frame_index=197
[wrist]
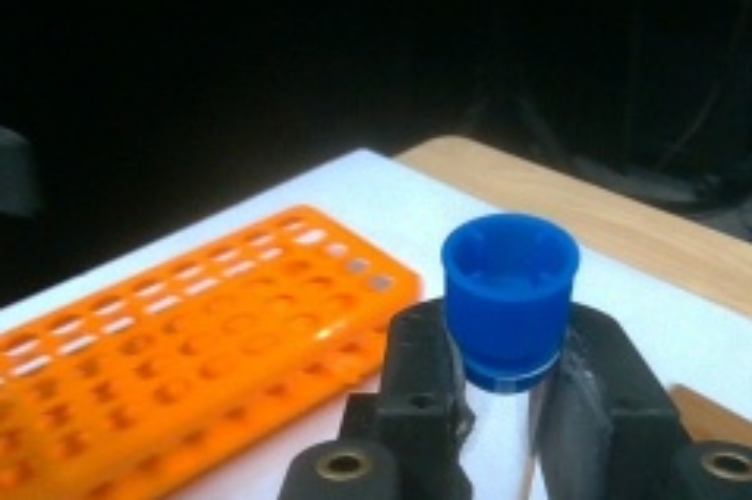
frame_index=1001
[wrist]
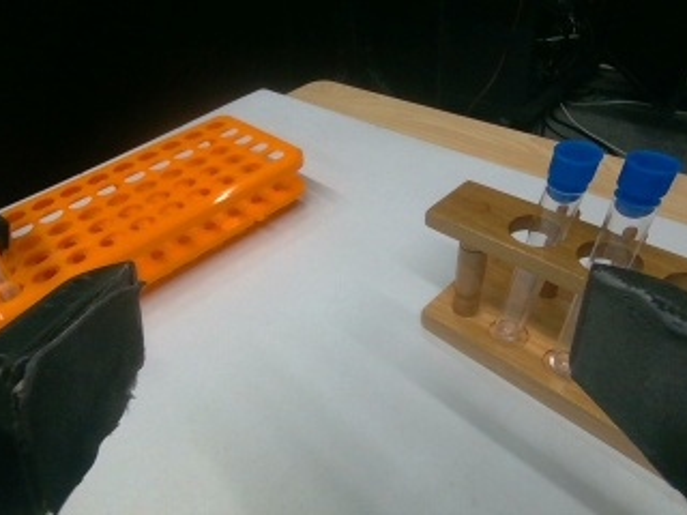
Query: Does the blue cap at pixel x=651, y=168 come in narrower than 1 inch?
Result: yes
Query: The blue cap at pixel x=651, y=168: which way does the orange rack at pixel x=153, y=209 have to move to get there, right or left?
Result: right
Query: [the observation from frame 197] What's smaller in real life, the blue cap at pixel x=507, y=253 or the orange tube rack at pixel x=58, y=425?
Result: the blue cap
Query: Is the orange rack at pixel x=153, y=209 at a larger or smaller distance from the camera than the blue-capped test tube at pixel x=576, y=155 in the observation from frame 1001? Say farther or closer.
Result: farther
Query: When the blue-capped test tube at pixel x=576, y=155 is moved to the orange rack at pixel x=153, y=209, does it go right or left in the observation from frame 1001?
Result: left
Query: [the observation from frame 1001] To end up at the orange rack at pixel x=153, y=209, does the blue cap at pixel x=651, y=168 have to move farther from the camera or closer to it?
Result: farther
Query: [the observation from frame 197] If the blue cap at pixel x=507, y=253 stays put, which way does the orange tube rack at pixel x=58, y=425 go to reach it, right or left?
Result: right
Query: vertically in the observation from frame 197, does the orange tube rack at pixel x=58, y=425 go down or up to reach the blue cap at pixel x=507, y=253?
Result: up
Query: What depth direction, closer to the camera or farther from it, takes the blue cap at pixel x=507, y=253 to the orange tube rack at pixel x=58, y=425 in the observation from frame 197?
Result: farther
